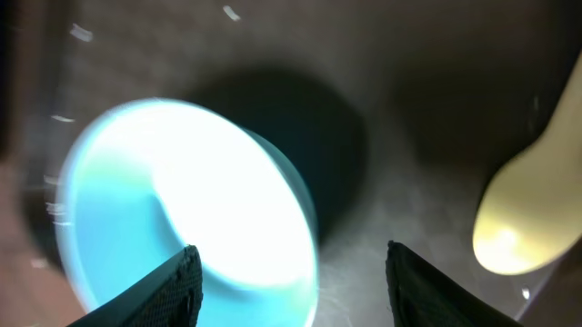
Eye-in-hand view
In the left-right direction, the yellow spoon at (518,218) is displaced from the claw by 9.1 centimeters right.
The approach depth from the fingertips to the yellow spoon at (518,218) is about 2.5 centimeters.
